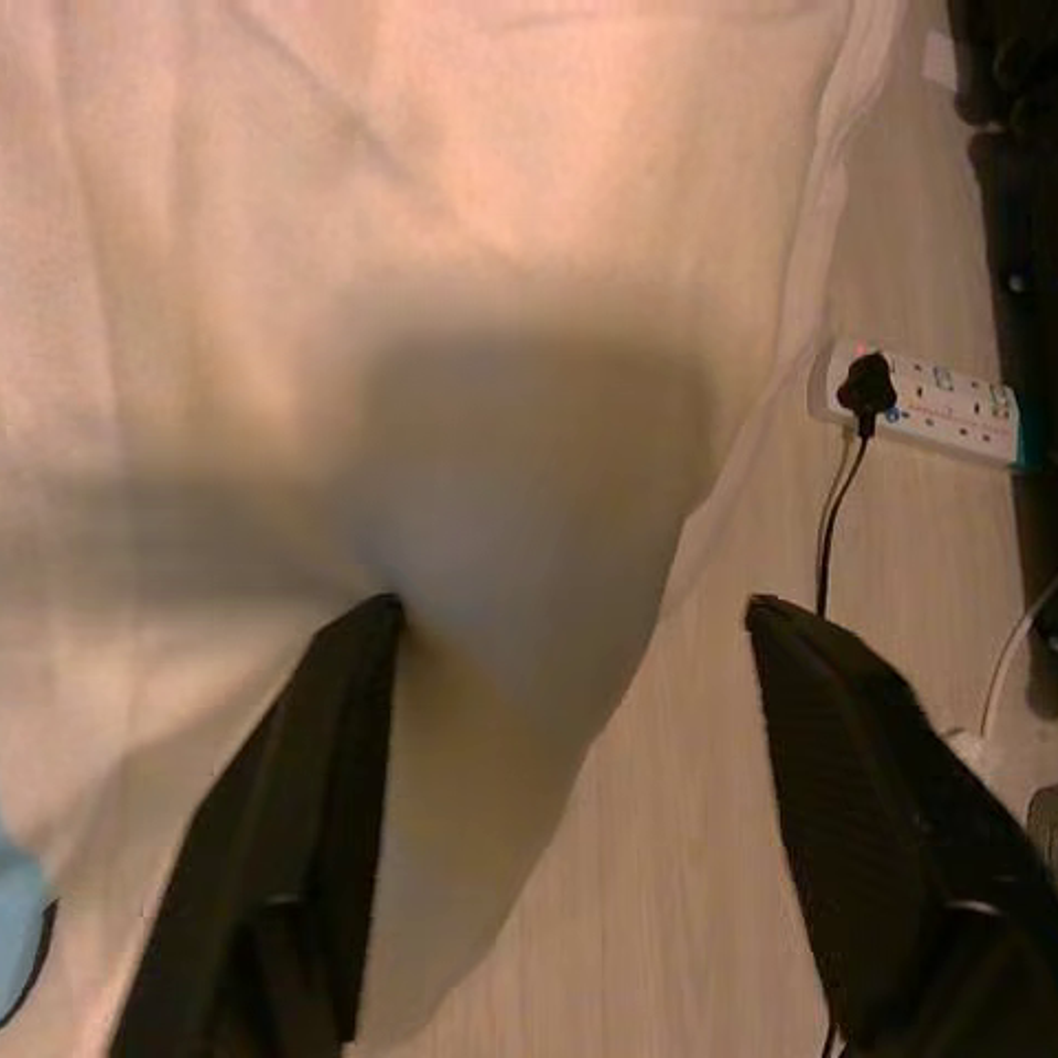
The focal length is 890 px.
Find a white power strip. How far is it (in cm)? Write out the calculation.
Pixel: (953, 413)
Edges: (917, 443), (938, 366)
Size in pixels = √((938 - 917)² + (443 - 366)²) = 80 px
Real size ≈ 6.2 cm
Distance from the camera = focal length · real size / size in pixels = 890 · 6.2 / 80 = 69.0 cm
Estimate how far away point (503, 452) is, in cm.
9.9
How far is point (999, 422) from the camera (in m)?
0.669
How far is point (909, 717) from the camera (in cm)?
8.3
